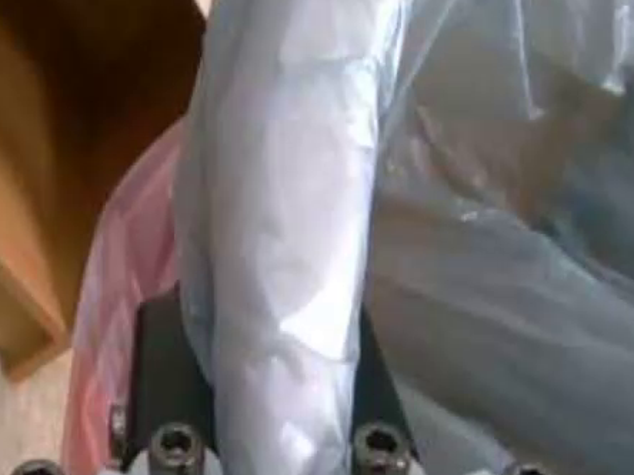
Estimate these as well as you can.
The estimated depth of the surface at x=14, y=194 from the camera is fifty-two centimetres.
The estimated depth of the surface at x=72, y=230 from the camera is fifty-seven centimetres.
The estimated depth of the surface at x=182, y=310 from the camera is thirteen centimetres.
The estimated depth of the surface at x=40, y=361 from the camera is fifty-two centimetres.
The estimated depth of the surface at x=57, y=87 from the camera is sixty-three centimetres.
The estimated depth of the surface at x=179, y=351 from the camera is twelve centimetres.
Measured in 3D, the distance from the surface at x=14, y=194 to the surface at x=23, y=119 is seven centimetres.
